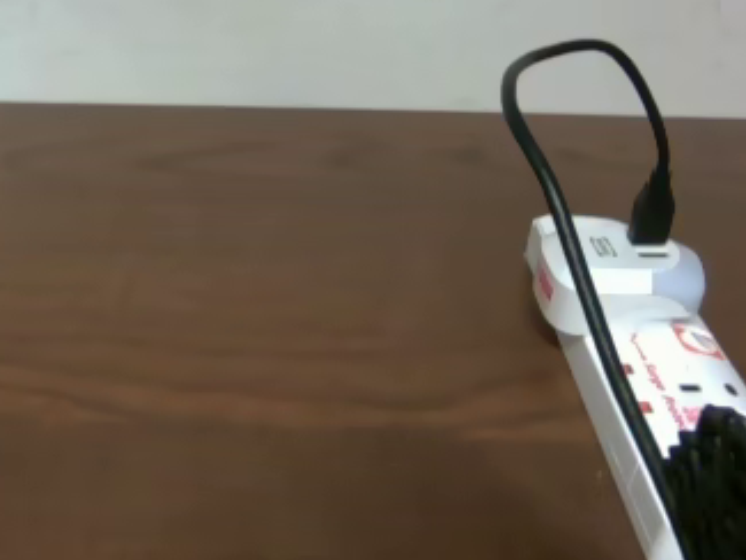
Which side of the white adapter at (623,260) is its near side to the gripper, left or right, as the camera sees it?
left
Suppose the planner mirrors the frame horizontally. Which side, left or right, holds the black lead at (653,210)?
left
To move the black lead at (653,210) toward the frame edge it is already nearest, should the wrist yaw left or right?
left
